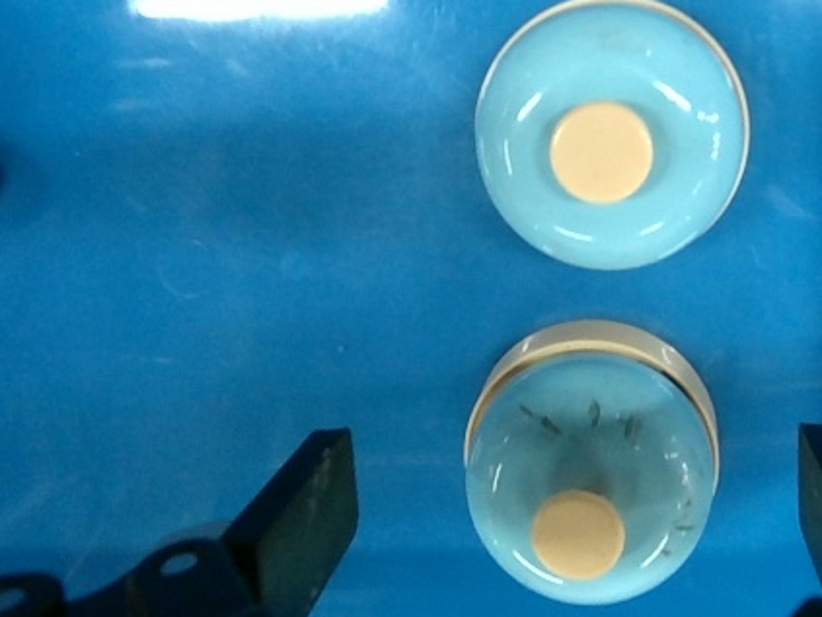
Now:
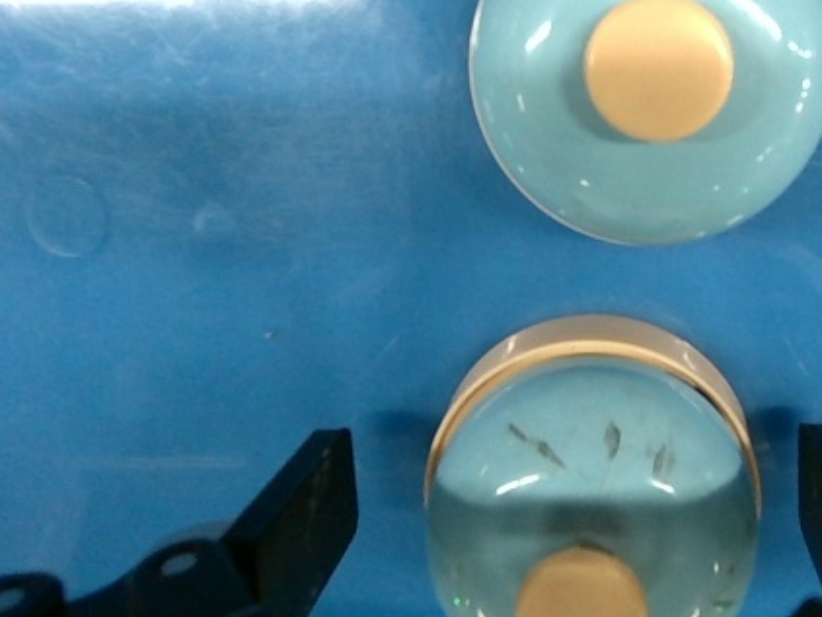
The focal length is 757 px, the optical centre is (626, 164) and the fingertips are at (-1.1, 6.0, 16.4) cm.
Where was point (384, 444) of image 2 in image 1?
[434, 424]
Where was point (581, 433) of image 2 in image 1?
[572, 409]
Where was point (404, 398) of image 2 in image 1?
[447, 388]
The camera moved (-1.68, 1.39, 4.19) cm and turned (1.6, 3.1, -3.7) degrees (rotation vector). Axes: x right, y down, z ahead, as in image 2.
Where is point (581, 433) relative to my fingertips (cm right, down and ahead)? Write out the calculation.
Same point in image 1: (572, 409)
Lens distortion: small
Without the rotation = (572, 409) rotated by (-1.6, -3.1, 3.7) degrees = (513, 429)
Shift in x = 513 - 581 = -68 px
Pixels from centre = 513 - 626 = -113 px
Depth = (focal length * move right - pixels from centre * move ahead) / shift = (757 * (-1.68) - (-113) * 4.19) / (-68) = (-1271.76 - (-473.47)) / (-68) = -798.29 / (-68) = 11.7 cm
Right of the camera = (x - centre x) * depth / focal length = (581 - 626) * 11.7 / 757 = -0.7 cm
Down from the camera = (y - centre y) * depth / focal length = (433 - 164) * 11.7 / 757 = 4.2 cm
Offset = (right, down, depth) - fingertips = (-0.7, 4.2, 11.7) - (-1.1, 6.0, 16.4) = (0.4, -1.8, -4.7) cm
Would the fingertips close on that exact spot? no
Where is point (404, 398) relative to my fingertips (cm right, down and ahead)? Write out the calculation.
Same point in image 1: (447, 388)
Lens distortion: small
Without the rotation = (447, 388) rotated by (-1.6, -3.1, 3.7) degrees = (386, 401)
Shift in x = 386 - 404 = -18 px
Pixels from centre = 386 - 626 = -240 px
Depth = (focal length * move right - pixels from centre * move ahead) / shift = (757 * (-1.68) - (-240) * 4.19) / (-18) = (-1271.76 - (-1005.6)) / (-18) = -266.16 / (-18) = 14.8 cm
Right of the camera = (x - centre x) * depth / focal length = (404 - 626) * 14.8 / 757 = -4.3 cm
Down from the camera = (y - centre y) * depth / focal length = (398 - 164) * 14.8 / 757 = 4.6 cm
Offset = (right, down, depth) - fingertips = (-4.3, 4.6, 14.8) - (-1.1, 6.0, 16.4) = (-3.2, -1.4, -1.6) cm
Would the fingertips close on that exact spot? maybe
